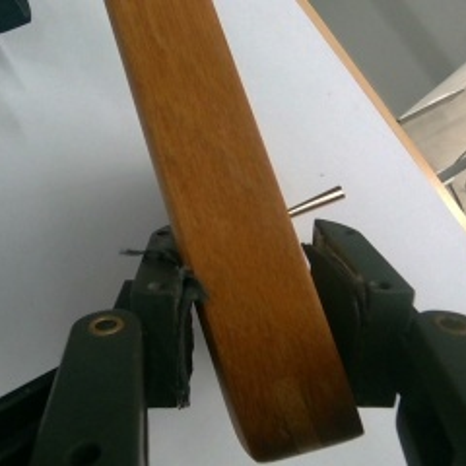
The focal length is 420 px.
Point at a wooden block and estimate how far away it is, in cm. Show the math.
Pixel: (288, 393)
Edge pixels: (177, 236), (282, 201)
Size in pixels = √((282 - 177)² + (236 - 201)²) = 111 px
Physical size ≈ 2.2 cm
Depth = focal length × physical size / size in pixels = 420 × 2.2 / 111 = 8.3 cm
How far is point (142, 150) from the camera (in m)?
0.251
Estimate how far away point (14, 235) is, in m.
0.194
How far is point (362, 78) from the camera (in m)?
0.462
